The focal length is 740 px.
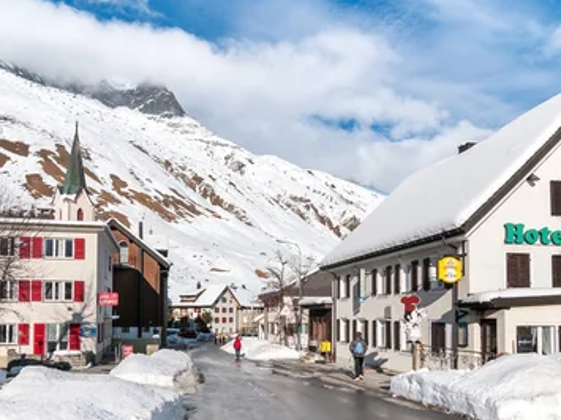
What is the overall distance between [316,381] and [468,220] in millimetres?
10356

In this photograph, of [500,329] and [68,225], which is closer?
[500,329]

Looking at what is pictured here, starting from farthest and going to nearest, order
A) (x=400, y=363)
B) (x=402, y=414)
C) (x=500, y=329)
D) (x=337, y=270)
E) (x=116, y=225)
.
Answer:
(x=116, y=225) > (x=337, y=270) > (x=400, y=363) > (x=500, y=329) > (x=402, y=414)

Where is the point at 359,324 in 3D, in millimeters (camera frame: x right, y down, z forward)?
(4900, 7110, 45505)

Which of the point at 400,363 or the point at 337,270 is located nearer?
the point at 400,363

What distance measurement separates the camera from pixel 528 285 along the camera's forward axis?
32.7 m

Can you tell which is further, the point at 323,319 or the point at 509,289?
the point at 323,319

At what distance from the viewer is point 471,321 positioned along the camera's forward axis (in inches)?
1222

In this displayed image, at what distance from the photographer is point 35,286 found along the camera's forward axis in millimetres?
51905

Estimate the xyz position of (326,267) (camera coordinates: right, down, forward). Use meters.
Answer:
(3.14, 3.96, 50.38)

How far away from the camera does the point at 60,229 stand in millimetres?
52800

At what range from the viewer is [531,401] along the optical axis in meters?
18.3

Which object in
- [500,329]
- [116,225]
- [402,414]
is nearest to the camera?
[402,414]

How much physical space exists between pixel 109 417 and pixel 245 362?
134 feet

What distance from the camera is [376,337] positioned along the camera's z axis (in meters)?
41.9

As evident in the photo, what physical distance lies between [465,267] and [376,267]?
10.9 meters

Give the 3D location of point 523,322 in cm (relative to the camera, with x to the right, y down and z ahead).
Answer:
(969, 450, 2916)

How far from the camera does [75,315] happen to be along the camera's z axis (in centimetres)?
5192

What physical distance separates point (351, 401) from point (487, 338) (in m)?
8.23

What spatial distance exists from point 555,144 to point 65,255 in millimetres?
34458

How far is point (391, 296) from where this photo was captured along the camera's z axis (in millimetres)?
39743

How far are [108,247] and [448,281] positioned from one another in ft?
120

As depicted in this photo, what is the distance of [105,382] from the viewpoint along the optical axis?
1866 centimetres
